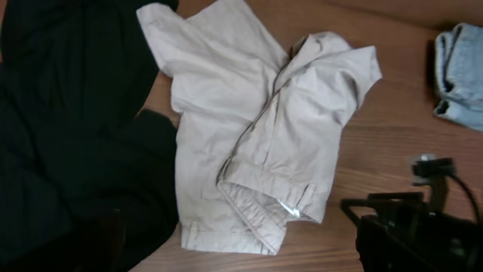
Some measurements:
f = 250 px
Projected onto the approach axis, the distance from the fingertips to the black garment seen at column 87, row 155 comes to 27.7cm.
Measured against the claw, the fabric seen at column 267, row 105 lies right.
The sideways correction needed to align the end effector with the black garment seen at column 87, row 155 is 25.6cm to the left.
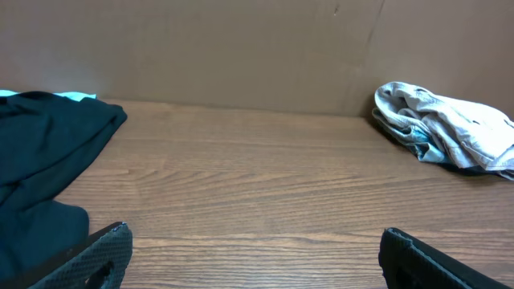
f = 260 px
Projected onto the approach axis, the distance from the fingertips to the fabric seen at column 58, row 129 comes to 29.3cm.
Measured against the claw, the fabric seen at column 58, row 129 lies left.
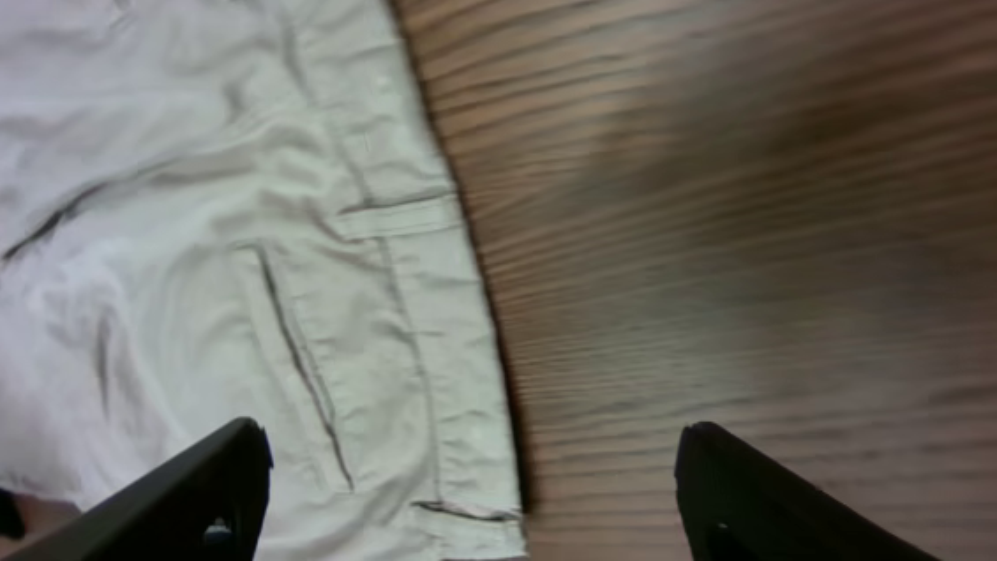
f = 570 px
Projected onto the approach axis, the distance from the fingertips to the fabric seen at column 187, row 224 comes to 19.2cm.
Measured against the claw, the fabric seen at column 187, row 224 lies left.
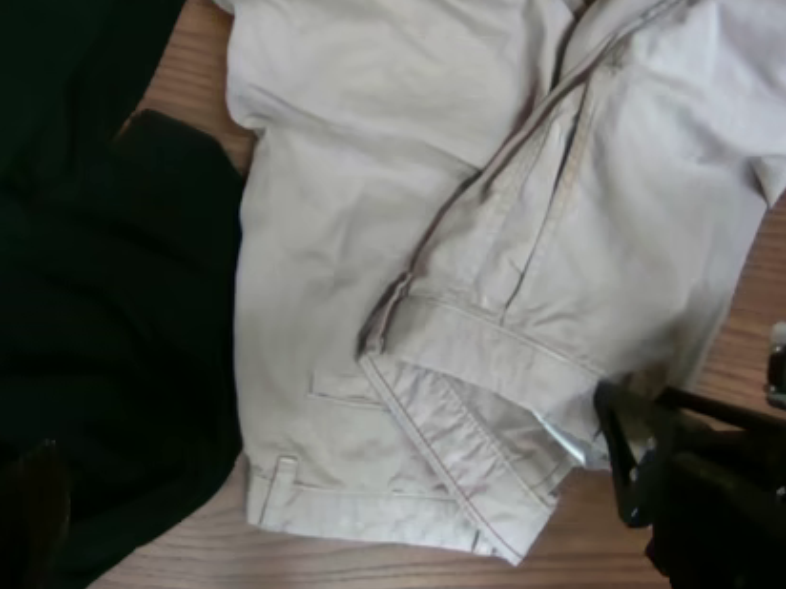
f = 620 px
Projected onto the approach axis, the distance from the fingertips to the beige cloth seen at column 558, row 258 comes to 25.2cm.
Measured against the claw, the beige cloth lies right.
